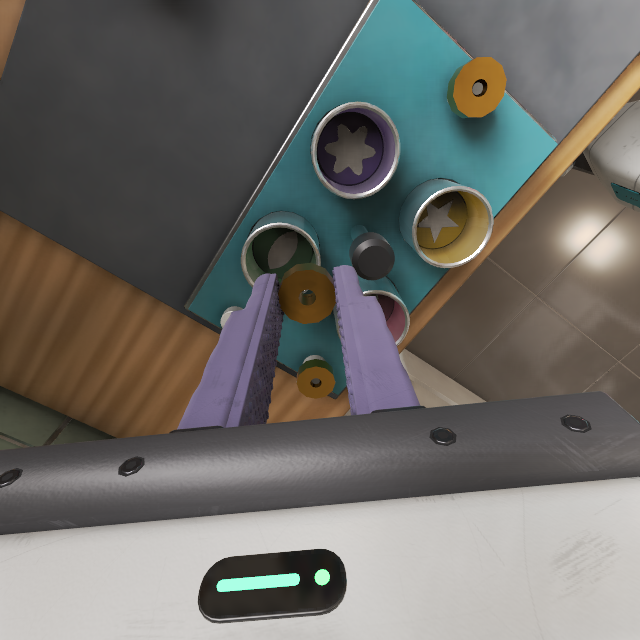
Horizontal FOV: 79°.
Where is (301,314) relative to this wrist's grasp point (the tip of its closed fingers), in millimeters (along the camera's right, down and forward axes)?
(-3, 13, -8)

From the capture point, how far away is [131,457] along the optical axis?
75 mm

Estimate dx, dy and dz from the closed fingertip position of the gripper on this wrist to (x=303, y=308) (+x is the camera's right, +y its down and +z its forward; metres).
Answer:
(-0.002, 0.010, -0.010)

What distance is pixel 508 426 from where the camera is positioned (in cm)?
7.2

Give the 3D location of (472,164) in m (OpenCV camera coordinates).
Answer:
(0.102, -0.104, 0.258)

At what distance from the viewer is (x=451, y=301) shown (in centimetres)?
128.1

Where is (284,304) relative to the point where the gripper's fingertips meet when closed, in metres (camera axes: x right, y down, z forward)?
(-0.012, 0.008, -0.011)

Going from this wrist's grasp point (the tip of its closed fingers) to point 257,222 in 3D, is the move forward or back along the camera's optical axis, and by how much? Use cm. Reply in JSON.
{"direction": "forward", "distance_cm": 6.6}

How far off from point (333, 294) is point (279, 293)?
0.03 metres

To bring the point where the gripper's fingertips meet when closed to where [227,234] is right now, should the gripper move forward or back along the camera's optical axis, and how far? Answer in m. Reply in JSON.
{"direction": "forward", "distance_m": 0.077}

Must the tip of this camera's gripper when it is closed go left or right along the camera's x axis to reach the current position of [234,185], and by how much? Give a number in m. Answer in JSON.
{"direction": "left", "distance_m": 0.055}

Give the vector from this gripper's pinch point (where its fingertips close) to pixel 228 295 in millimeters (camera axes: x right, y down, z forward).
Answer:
(-63, -3, 85)

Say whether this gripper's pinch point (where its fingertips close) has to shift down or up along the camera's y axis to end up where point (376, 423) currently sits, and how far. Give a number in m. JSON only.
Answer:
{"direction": "down", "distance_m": 0.036}

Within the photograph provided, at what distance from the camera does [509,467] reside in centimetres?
6.3

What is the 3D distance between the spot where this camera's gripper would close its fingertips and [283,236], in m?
0.08

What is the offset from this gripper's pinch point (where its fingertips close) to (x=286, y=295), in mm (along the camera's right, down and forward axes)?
(-10, 3, -13)

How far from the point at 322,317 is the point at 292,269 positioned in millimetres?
29

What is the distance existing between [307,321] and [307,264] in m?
0.03

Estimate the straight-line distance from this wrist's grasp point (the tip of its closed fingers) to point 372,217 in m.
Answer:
0.10

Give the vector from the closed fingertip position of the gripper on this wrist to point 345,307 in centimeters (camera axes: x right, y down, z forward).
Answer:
(1.7, 1.1, -5.4)
